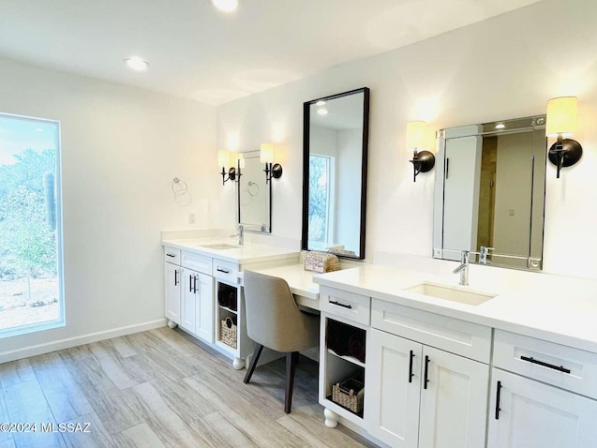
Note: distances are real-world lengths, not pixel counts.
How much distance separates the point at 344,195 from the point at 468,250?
972mm

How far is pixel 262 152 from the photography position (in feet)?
10.6

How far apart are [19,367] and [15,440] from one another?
103cm

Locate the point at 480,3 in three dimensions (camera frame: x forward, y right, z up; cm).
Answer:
(181, 95, 115)

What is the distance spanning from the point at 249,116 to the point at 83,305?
240 cm

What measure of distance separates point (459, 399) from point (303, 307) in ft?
3.90

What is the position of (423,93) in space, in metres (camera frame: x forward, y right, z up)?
(2.24, 0.81, 0.85)

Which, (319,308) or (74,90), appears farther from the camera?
(74,90)

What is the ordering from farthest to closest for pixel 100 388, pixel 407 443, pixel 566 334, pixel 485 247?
1. pixel 100 388
2. pixel 485 247
3. pixel 407 443
4. pixel 566 334

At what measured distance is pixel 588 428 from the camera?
1.20 metres

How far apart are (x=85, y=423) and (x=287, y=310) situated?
1381 millimetres

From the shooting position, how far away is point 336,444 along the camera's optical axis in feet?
6.36

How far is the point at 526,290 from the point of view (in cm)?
183

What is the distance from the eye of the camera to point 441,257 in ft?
7.16

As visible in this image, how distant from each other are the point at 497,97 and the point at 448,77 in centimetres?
33

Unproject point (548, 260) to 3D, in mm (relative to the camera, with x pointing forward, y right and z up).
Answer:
(1783, 1285, -185)

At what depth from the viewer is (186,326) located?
11.0ft

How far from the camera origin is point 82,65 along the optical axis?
2.82 metres

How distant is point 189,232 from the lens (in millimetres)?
3844

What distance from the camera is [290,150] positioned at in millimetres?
3142

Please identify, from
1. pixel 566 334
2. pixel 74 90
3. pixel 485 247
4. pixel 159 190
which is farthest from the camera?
pixel 159 190

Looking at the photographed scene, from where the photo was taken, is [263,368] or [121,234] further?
[121,234]

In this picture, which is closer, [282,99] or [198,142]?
[282,99]
